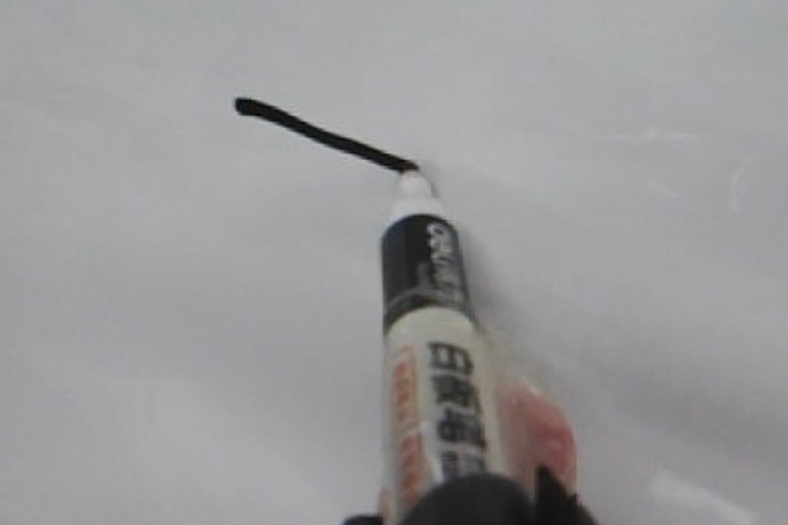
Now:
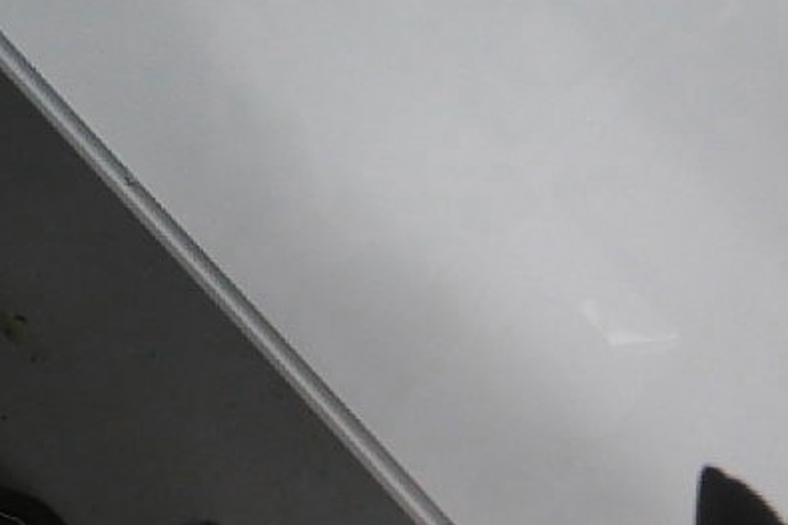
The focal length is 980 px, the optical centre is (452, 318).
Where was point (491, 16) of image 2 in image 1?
[247, 505]
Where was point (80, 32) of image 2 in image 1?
out of view
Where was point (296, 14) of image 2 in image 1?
out of view
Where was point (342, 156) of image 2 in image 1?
out of view
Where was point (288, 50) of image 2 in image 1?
out of view
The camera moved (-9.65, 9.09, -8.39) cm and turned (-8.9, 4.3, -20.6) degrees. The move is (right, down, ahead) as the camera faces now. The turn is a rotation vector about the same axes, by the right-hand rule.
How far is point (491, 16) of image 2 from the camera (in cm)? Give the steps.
Same point in image 1: (247, 505)
Lens distortion: small
Without the rotation = (247, 505) rotated by (8.9, -4.3, 20.6) degrees = (147, 258)
Parallax in x = 147 - 491 = -344 px
Pixels from centre = 147 - 452 = -305 px
Depth = (focal length * move right - pixels from centre * move ahead) / parallax = (980 * (-9.65) - (-305) * (-8.39)) / (-344) = (-9457 - 2558.95) / (-344) = -12015.95 / (-344) = 34.9 cm
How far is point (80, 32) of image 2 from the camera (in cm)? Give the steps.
Same point in image 1: out of view, so can't triangulate
Depth: about 47.4 cm
